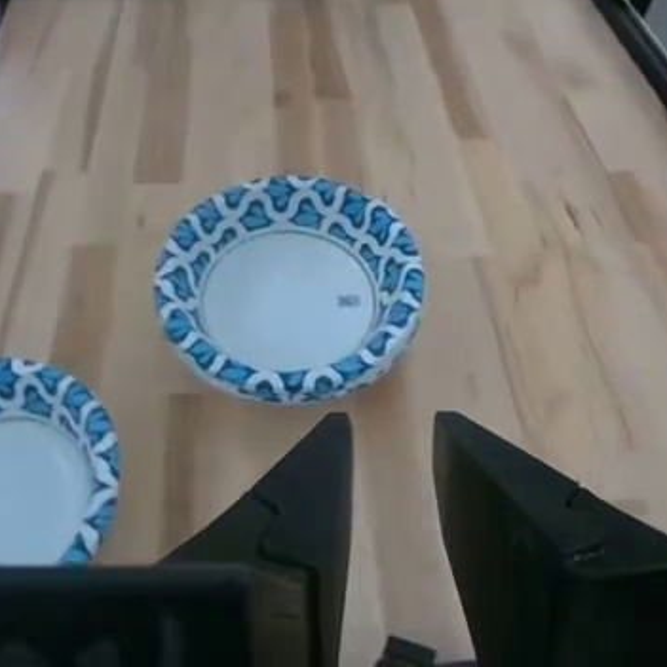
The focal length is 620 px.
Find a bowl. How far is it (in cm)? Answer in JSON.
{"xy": [289, 265], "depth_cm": 48.3}
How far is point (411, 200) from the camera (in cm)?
55.1
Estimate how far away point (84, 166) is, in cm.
58.0
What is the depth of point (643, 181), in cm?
56.5
